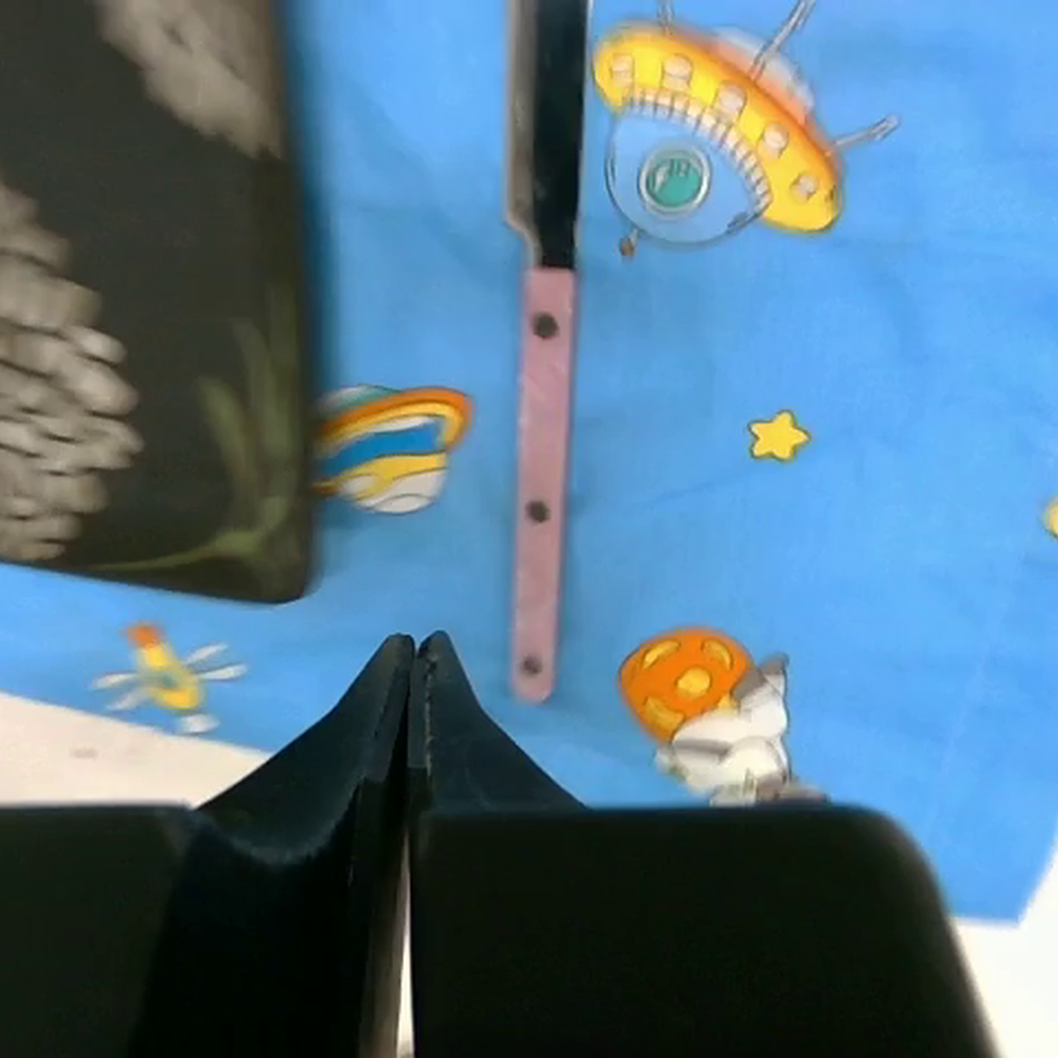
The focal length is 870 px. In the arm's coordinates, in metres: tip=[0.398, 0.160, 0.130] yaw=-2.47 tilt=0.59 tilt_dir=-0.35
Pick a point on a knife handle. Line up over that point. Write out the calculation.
Knife handle: at (538, 486)
Where the gripper would land: (535, 497)
Error right in the picture: about 0.000 m
Error up in the picture: about 0.004 m
Picture right, in the arm's axes = (cos(yaw), sin(yaw)) = (cos(-2.47), sin(-2.47)) = (-0.783, -0.622)
Picture up, in the arm's axes = (-sin(yaw), cos(yaw)) = (0.622, -0.783)
Move = error right * picture right + error up * picture up = 0.000 * (-0.783, -0.622) + 0.004 * (0.622, -0.783) = (0.002, -0.003) m
Target = tip + move = (0.398, 0.160) + (0.002, -0.003) = (0.400, 0.157) m
Distance to move = sqrt(0.002^2 + (-0.003)^2) = 0.004 m
Lined up before the move (within 0.02 m)? 0.004 < 0.02, so yes
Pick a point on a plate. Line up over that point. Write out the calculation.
Plate: at (5, 287)
Where the gripper would land: (535, 497)
Error right in the picture: about -0.150 m
Error up in the picture: about 0.049 m
Picture right, in the arm's axes = (cos(yaw), sin(yaw)) = (cos(-2.47), sin(-2.47)) = (-0.783, -0.622)
Picture up, in the arm's axes = (-sin(yaw), cos(yaw)) = (0.622, -0.783)
Move = error right * picture right + error up * picture up = -0.150 * (-0.783, -0.622) + 0.049 * (0.622, -0.783) = (0.148, 0.055) m
Target = tip + move = (0.398, 0.160) + (0.148, 0.055) = (0.546, 0.215) m
Distance to move = sqrt(0.148^2 + 0.055^2) = 0.158 m
Lined up before the move (within 0.02 m)? 0.158 >= 0.02, so no
